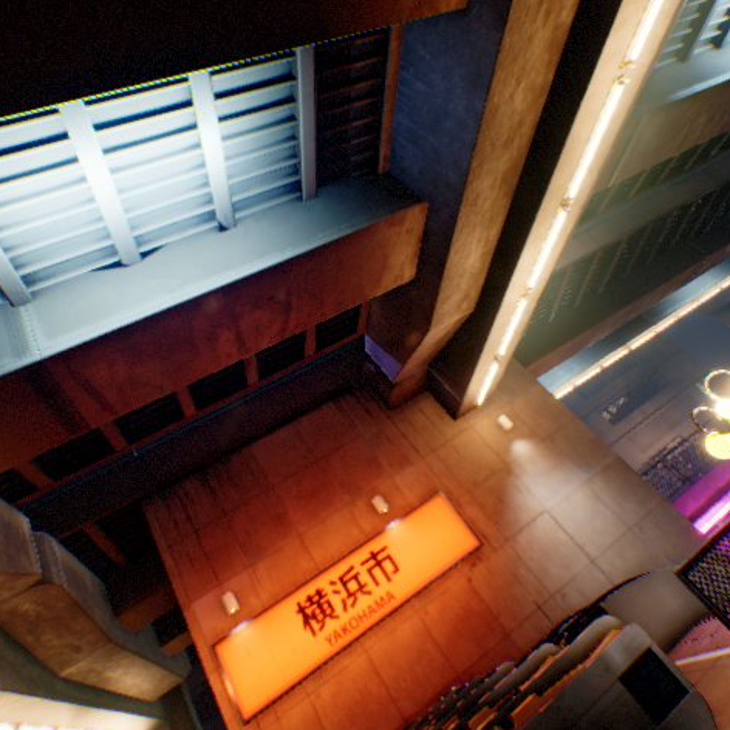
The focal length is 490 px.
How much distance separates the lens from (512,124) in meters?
8.03

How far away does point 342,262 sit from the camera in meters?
9.31

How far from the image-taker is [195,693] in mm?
31668

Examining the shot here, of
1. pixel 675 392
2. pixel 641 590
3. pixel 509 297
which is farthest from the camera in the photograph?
pixel 675 392

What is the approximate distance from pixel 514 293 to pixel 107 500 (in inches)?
469

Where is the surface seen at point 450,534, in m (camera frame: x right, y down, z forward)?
(2.14, 4.30, 13.44)

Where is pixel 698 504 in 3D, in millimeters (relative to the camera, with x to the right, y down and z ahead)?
(11867, 4904, 19311)

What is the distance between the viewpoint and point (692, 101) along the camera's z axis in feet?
43.1

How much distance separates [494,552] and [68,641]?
11.1 metres

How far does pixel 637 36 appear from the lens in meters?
7.27

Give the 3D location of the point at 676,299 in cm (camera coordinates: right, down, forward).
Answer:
(1928, -428, 3226)

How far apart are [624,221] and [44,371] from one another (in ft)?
75.3

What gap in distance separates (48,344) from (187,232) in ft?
9.83

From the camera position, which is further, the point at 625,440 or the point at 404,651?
the point at 625,440

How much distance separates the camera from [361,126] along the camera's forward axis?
926 centimetres

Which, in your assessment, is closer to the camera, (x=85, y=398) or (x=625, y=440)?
(x=85, y=398)

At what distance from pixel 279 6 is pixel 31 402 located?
258 inches

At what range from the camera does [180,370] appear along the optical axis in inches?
345

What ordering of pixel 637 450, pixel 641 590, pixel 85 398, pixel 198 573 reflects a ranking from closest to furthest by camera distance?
pixel 85 398, pixel 641 590, pixel 198 573, pixel 637 450

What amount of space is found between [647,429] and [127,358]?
157ft

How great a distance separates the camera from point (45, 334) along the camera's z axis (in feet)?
23.2

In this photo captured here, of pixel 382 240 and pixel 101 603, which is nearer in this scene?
pixel 382 240

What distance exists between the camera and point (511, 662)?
834 centimetres
